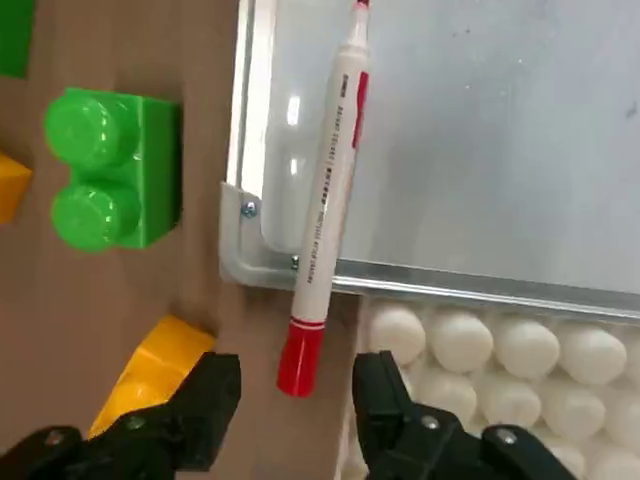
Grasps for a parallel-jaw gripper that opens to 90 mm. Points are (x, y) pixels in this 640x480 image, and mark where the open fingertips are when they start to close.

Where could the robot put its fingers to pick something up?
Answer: [[117, 250], [136, 75]]

